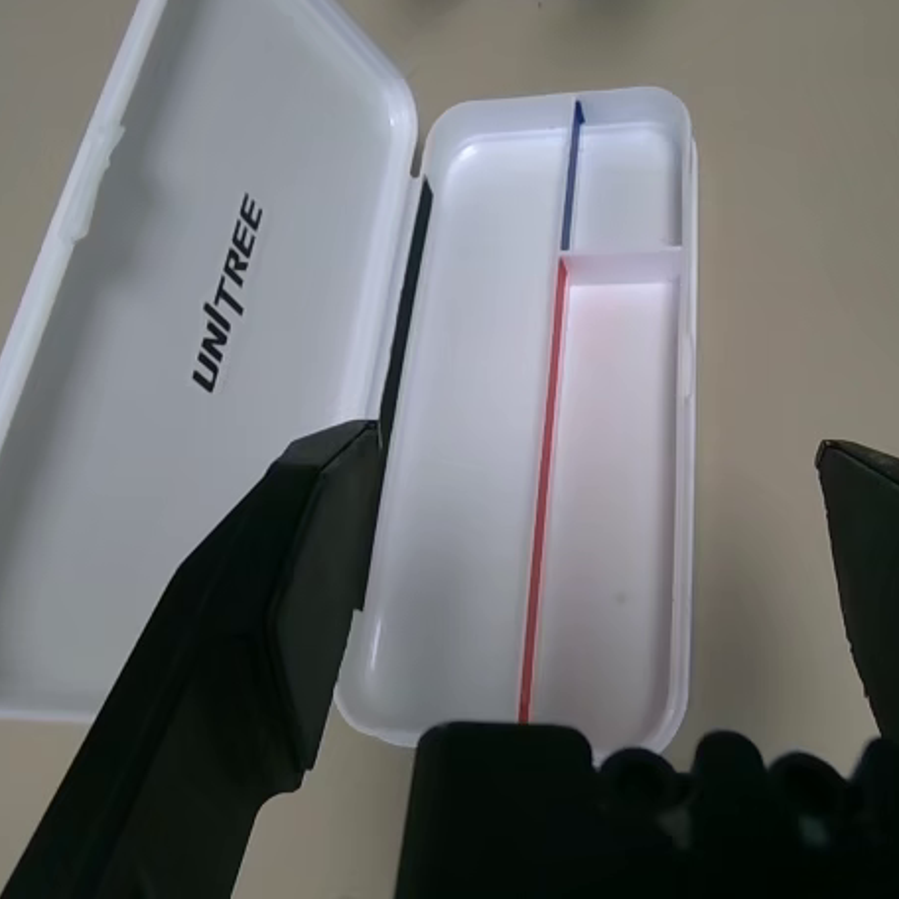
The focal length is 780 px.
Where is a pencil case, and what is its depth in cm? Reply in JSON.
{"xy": [509, 448], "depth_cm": 21.8}
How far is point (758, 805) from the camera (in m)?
0.061
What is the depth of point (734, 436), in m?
0.211
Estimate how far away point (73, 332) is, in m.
0.154
